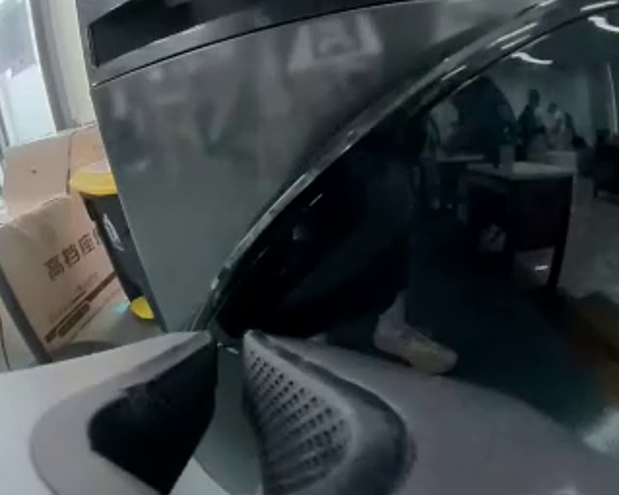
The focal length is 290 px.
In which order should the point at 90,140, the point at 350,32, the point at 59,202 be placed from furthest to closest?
the point at 90,140, the point at 59,202, the point at 350,32

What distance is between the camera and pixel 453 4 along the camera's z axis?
0.10m

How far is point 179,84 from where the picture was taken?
13.0cm

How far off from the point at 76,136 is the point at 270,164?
1152 millimetres

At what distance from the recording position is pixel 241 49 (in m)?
0.12

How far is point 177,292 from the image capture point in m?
0.21

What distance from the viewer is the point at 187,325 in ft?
0.76

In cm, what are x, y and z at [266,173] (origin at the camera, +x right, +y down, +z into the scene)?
(-2.2, -3.8, 14.9)

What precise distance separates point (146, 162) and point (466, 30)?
18.6 cm

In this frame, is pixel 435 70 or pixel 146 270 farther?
pixel 146 270

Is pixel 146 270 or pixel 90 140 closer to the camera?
pixel 146 270

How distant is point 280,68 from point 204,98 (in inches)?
1.74

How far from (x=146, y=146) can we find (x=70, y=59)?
5.652 ft

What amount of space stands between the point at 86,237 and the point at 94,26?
110.6 cm

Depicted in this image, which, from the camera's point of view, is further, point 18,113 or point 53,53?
point 18,113

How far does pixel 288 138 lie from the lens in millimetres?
138

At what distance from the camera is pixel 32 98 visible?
3.694 feet

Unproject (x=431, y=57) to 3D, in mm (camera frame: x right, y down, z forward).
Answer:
(62, -84, 119)

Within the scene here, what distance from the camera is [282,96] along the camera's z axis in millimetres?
127

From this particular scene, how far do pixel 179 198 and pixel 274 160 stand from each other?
0.229 feet

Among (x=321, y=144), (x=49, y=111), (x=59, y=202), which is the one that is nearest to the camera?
(x=321, y=144)

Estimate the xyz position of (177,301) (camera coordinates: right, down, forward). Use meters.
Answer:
(-0.102, 0.047, 0.219)

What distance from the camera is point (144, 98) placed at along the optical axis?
0.14 m
